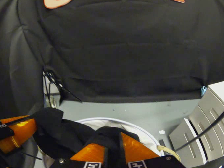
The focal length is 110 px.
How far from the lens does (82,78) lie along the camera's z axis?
3.117ft

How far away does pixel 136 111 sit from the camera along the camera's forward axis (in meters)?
1.033

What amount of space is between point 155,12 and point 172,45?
0.327m

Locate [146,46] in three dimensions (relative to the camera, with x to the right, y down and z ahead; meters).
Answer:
(0.259, -0.321, 0.728)

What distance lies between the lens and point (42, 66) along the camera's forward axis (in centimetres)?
84.6

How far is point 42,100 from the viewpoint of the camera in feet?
2.886

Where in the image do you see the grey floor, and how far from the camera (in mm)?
[130, 111], 1039 mm

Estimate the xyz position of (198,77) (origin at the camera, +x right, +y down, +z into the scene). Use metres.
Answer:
(0.958, -0.090, 0.872)

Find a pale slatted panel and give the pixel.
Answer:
(223, 133)

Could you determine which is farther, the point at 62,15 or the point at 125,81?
the point at 125,81

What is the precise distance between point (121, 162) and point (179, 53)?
0.950 m

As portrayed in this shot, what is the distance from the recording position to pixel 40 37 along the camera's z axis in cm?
68.0

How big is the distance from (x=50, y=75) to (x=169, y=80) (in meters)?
1.203

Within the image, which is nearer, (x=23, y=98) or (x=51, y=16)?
(x=51, y=16)

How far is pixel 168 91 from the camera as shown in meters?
1.044

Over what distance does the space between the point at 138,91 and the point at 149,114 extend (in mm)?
290

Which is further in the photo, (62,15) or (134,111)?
(134,111)

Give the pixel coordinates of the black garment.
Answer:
(58, 130)

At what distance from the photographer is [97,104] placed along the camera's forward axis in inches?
45.36

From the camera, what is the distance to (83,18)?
0.587 meters
